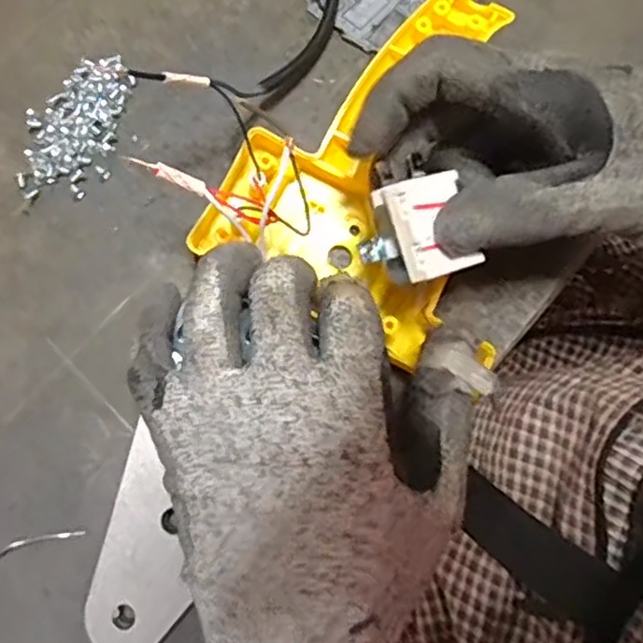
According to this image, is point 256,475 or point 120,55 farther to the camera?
point 120,55

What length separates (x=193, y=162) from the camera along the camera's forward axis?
292mm

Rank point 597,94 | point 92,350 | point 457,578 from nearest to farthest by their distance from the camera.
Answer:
point 597,94, point 92,350, point 457,578

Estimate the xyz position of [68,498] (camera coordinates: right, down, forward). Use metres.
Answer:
(-0.101, 0.068, 0.270)

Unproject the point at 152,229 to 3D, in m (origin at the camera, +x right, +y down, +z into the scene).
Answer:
(-0.077, -0.042, 0.290)

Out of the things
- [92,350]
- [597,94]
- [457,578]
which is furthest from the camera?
[457,578]

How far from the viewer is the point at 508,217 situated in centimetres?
22.9

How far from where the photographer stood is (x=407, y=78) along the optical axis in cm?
21.9

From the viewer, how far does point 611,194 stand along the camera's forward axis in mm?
226

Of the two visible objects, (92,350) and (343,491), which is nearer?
(343,491)

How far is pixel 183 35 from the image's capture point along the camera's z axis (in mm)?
302

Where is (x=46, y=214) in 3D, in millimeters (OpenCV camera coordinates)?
(-125, -48, 283)

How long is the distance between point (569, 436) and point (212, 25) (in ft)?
0.942

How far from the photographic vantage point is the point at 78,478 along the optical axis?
0.272 meters

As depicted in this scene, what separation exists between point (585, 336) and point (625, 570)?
0.148 m

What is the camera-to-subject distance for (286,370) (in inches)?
8.57

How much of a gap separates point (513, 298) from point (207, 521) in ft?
0.514

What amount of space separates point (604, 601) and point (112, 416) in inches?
10.28

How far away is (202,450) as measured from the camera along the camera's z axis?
0.739 ft

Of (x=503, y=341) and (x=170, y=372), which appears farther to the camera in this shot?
(x=503, y=341)

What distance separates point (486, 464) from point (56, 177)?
0.294 metres

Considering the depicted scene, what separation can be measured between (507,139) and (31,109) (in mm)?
209

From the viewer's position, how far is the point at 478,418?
1.467 ft
